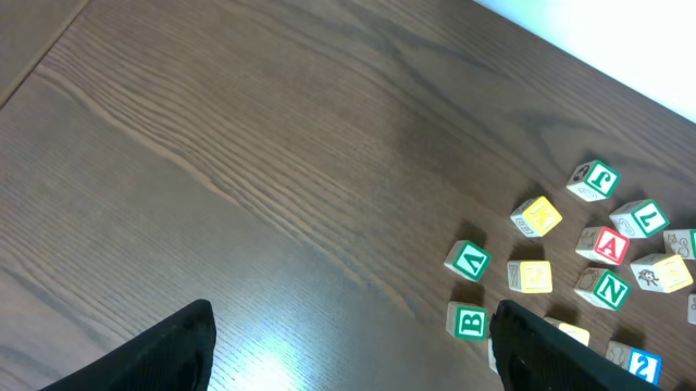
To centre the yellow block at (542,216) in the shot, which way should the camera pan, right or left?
right
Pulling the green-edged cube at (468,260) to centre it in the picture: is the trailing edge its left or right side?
right
